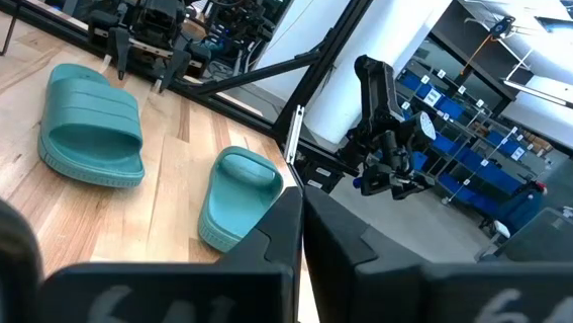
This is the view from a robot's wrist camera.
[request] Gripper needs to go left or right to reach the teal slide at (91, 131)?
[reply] left
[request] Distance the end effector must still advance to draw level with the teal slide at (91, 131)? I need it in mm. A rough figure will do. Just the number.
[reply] 240
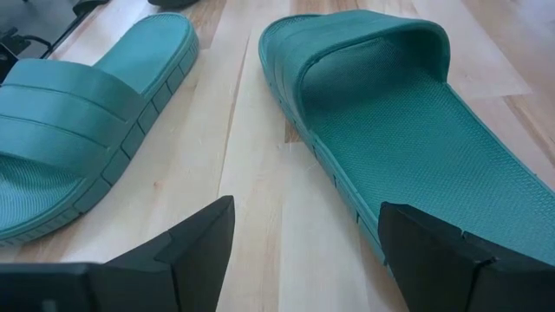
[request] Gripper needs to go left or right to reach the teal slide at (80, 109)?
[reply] left
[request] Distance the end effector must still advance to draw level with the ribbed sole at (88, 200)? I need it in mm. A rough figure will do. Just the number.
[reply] 73
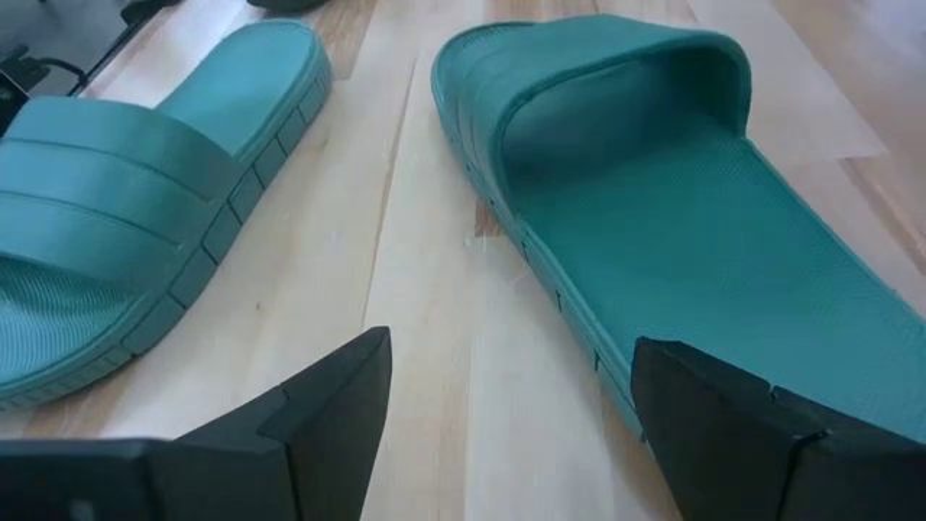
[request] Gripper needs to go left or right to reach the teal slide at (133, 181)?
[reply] left
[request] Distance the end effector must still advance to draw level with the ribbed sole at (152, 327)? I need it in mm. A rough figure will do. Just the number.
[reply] 76
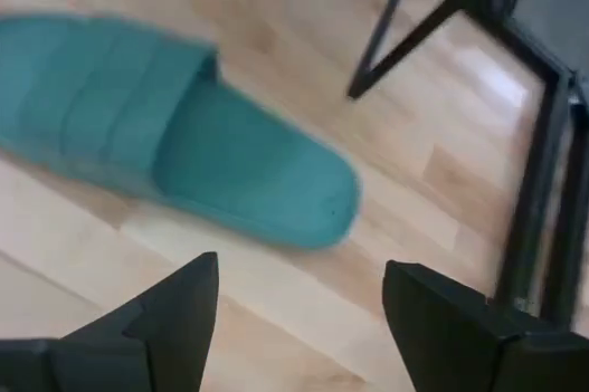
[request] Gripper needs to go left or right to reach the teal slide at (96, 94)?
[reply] left
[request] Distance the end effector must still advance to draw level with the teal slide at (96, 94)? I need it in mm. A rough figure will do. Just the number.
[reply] 95
